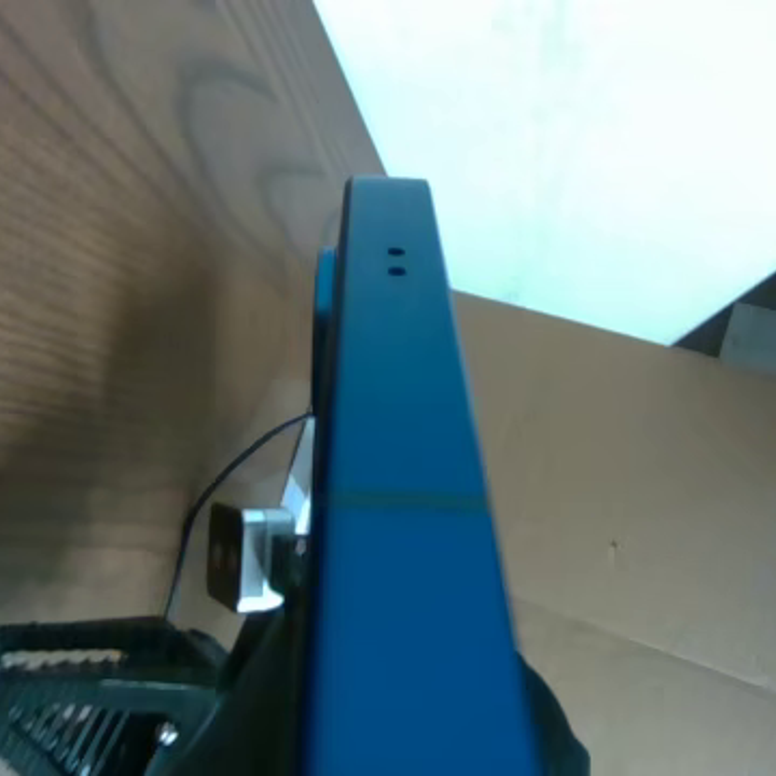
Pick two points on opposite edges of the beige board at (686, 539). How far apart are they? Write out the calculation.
Real size ≈ 40.3 cm
Endpoints: (657, 652), (731, 368)
Size in pixels = sqrt((731 - 657)^2 + (652 - 368)^2) = 293 px
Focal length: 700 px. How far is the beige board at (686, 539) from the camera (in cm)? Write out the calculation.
Depth = focal length * real size / size in pixels = 700 * 40.3 / 293 = 96.3 cm
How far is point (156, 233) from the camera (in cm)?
32.9
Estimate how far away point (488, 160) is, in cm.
58.0
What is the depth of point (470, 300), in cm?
107.5
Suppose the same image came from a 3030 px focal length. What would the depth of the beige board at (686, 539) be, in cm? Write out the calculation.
Depth = focal length * real size / size in pixels = 3030 * 40.3 / 293 = 416.8 cm
